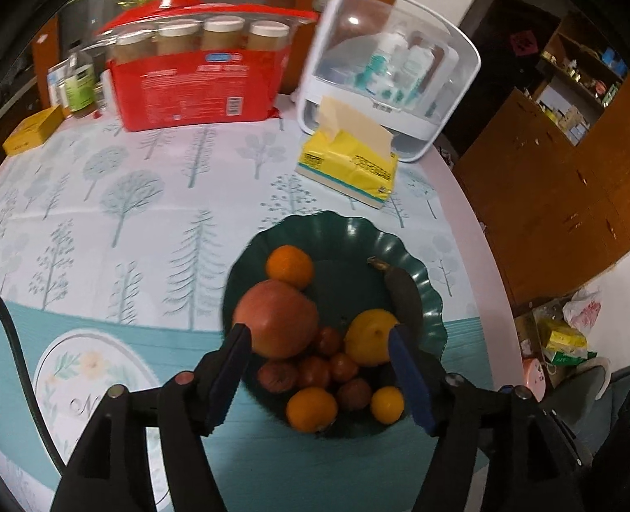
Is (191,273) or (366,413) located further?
(191,273)

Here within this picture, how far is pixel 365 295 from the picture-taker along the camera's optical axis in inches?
10.88

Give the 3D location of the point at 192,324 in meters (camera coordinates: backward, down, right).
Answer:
(-0.217, 0.065, -0.118)

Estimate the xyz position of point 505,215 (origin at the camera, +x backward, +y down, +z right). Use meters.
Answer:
(-1.387, -0.296, 1.332)

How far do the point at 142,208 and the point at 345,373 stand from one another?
0.299 metres

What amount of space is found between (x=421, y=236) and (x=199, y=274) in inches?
12.09

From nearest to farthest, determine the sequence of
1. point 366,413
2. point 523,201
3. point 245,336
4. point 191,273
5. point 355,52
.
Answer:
1. point 245,336
2. point 366,413
3. point 191,273
4. point 355,52
5. point 523,201

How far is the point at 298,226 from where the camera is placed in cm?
27.8

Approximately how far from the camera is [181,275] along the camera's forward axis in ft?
0.778

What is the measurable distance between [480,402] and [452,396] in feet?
0.037

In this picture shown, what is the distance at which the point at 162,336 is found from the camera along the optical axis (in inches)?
7.93

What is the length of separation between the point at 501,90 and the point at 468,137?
56.5 cm

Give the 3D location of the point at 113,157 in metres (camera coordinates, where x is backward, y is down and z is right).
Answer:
(-0.285, -0.160, -0.320)

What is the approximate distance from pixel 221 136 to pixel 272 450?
42.9cm

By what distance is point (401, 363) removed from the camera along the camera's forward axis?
3.66 inches

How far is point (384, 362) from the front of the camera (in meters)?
0.210

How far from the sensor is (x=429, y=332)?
0.257 m

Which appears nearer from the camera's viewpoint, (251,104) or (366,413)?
(366,413)

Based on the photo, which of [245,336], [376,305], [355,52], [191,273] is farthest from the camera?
[355,52]

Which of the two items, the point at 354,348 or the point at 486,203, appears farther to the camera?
the point at 486,203

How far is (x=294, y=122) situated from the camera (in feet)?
1.404

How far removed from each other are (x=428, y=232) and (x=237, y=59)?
393 millimetres

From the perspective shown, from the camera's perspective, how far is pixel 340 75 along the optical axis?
32.3 cm
